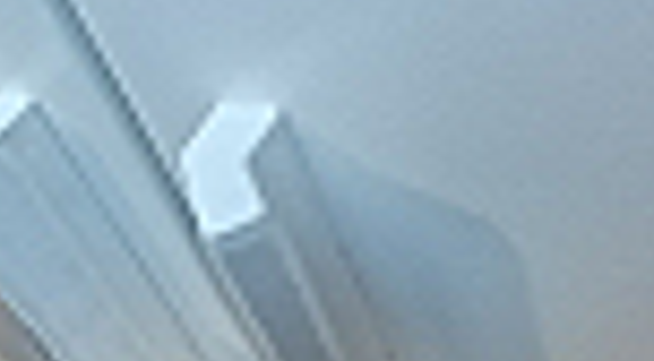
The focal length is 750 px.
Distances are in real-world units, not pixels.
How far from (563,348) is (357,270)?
0.123 ft

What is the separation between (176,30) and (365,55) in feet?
0.114

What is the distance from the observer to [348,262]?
0.499 ft

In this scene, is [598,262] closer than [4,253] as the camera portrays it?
Yes

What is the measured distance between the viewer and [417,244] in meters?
0.139

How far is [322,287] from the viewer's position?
14.5 centimetres

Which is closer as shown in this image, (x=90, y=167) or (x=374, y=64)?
(x=374, y=64)

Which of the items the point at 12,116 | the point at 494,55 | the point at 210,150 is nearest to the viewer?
the point at 494,55

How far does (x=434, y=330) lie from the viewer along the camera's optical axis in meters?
0.157

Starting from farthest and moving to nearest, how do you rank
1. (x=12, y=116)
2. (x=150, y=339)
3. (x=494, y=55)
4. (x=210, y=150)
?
1. (x=150, y=339)
2. (x=12, y=116)
3. (x=210, y=150)
4. (x=494, y=55)

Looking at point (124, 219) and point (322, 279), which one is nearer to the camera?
point (322, 279)

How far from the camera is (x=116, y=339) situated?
0.636ft

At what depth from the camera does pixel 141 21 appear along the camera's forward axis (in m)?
0.129

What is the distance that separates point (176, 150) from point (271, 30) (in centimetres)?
4.5

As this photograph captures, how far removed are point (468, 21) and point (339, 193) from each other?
0.151 ft

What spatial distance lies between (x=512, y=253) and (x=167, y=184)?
0.072 meters

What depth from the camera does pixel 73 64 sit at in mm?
146

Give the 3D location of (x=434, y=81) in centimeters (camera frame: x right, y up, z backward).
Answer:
(1.4, 1.4, -11.0)

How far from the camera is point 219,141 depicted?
0.127 metres

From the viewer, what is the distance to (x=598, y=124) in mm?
104

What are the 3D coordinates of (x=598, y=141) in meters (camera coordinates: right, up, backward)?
(0.033, 0.005, -0.106)

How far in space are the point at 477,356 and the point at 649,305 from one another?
4.1 centimetres

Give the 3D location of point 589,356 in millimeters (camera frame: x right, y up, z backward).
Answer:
(43, -30, -140)
